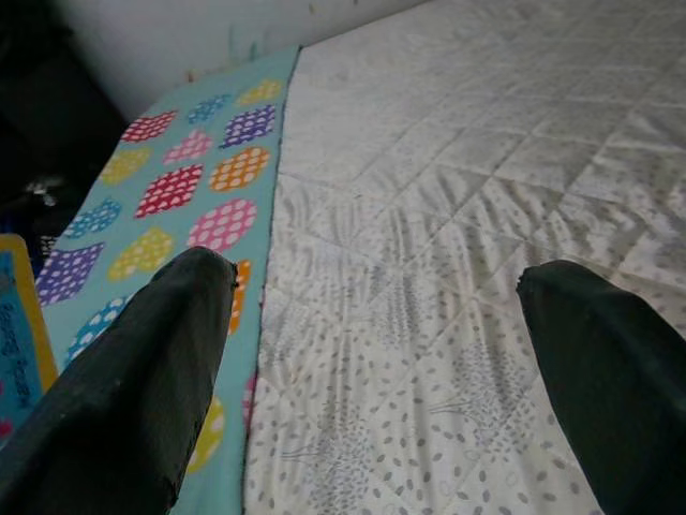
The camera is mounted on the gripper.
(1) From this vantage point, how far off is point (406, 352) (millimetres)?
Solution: From the viewpoint of this photo, point (406, 352) is 437 millimetres away.
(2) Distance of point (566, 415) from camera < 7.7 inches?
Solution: yes
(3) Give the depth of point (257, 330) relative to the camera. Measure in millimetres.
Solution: From where the picture was taken, point (257, 330) is about 527 millimetres away.
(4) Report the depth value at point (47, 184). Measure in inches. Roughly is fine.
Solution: In camera coordinates, point (47, 184) has a depth of 44 inches.
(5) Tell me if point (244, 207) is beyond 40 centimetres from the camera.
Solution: yes
